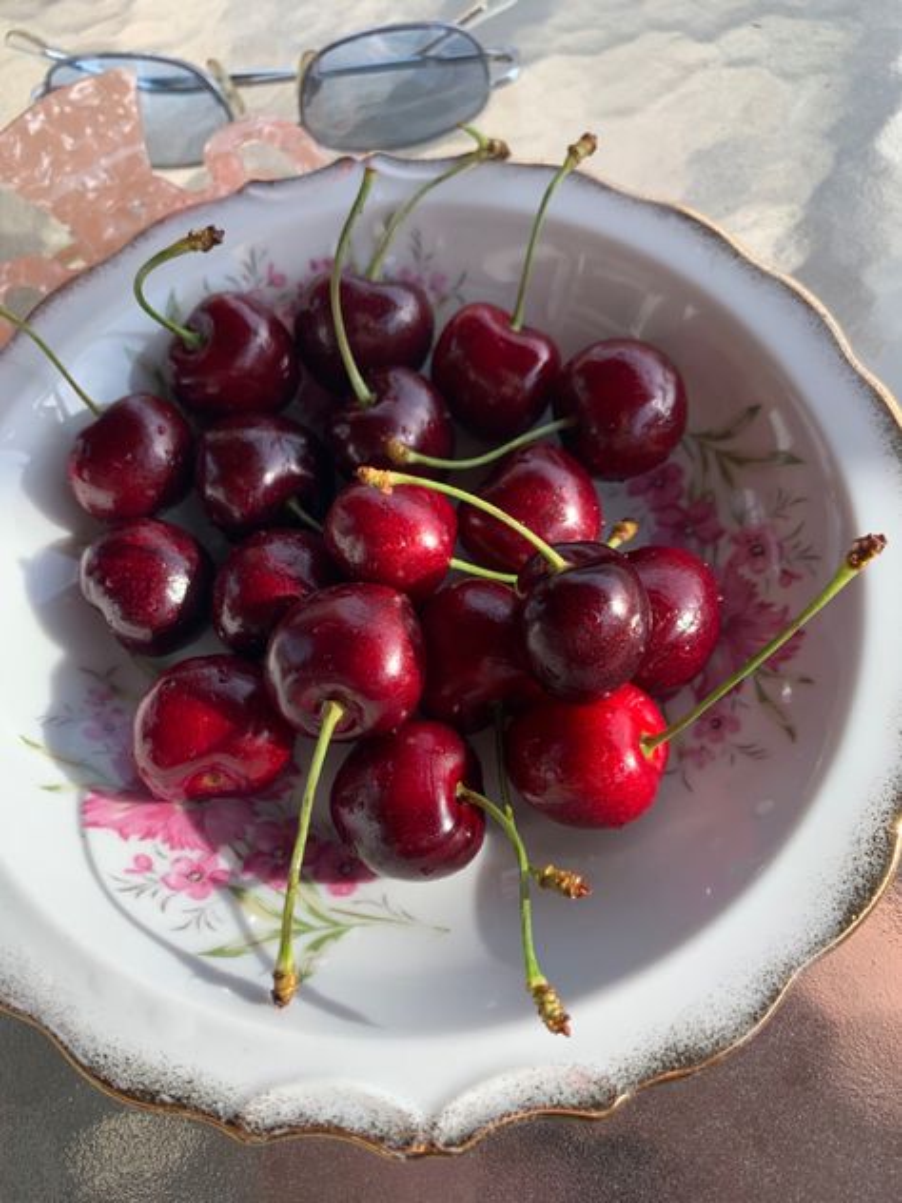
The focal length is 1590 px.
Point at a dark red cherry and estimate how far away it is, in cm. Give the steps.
Location: (588, 758)
Endpoints: (507, 768), (666, 750)
Span in the image = √((666 - 507)² + (768 - 750)²) = 160 px
Actual span ≈ 2.6 cm
Distance = focal length · actual span / span in the image = 1590 · 2.6 / 160 = 25.8 cm
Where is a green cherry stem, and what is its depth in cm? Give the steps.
Location: (303, 827)
Endpoints: (276, 1005), (330, 701)
Span in the image = √((330 - 276)² + (1005 - 701)²) = 309 px
Actual span ≈ 4.5 cm
Distance = focal length · actual span / span in the image = 1590 · 4.5 / 309 = 23.2 cm
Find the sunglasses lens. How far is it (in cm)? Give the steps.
Location: (394, 86)
Endpoints: (301, 109), (486, 65)
Span in the image = √((486 - 301)² + (109 - 65)²) = 190 px
Actual span ≈ 4.6 cm
Distance = focal length · actual span / span in the image = 1590 · 4.6 / 190 = 38.5 cm
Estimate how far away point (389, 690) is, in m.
0.25
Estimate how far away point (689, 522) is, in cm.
29.5
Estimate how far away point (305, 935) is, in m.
0.26
